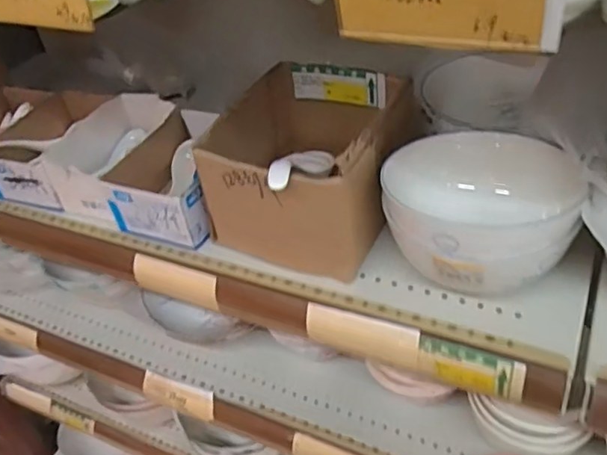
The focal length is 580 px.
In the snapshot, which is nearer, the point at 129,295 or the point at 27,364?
the point at 129,295

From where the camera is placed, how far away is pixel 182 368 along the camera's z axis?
2.549 ft

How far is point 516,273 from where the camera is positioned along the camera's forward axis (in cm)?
42.7

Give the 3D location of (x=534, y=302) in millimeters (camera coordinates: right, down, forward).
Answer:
(189, 62, 472)

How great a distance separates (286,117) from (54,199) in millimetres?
275

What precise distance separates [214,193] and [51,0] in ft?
0.666

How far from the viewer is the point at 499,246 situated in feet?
1.341

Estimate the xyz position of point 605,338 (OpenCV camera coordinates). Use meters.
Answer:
(0.230, 0.085, 0.439)

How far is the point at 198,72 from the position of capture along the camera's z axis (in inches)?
35.02

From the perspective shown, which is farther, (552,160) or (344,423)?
(344,423)

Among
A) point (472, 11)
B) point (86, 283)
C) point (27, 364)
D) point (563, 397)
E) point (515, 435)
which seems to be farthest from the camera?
point (27, 364)

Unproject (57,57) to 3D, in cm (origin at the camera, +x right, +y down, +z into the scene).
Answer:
(-45.5, -31.6, 107.6)

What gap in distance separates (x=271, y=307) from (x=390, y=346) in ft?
0.373

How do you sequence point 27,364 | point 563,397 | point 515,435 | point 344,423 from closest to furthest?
1. point 563,397
2. point 515,435
3. point 344,423
4. point 27,364

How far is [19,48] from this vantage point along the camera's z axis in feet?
3.412

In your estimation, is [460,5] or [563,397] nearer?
[460,5]

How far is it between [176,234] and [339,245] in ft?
0.562

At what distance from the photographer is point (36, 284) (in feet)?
3.027

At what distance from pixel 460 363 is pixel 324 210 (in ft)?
0.529

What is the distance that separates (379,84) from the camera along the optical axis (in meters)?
0.577

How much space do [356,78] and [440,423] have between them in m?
0.392

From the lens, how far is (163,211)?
1.841 ft

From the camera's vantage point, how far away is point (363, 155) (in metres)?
0.464
